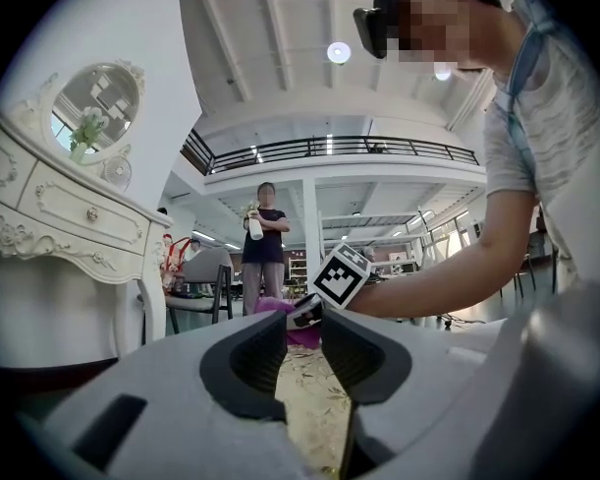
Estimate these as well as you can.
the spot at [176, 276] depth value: 2.3 feet
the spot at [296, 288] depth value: 14.2 feet
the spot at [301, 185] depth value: 9.2 feet
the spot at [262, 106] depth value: 10.7 feet
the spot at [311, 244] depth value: 7.8 feet
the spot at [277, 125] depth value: 11.0 feet
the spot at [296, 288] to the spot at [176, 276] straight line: 12.8 feet
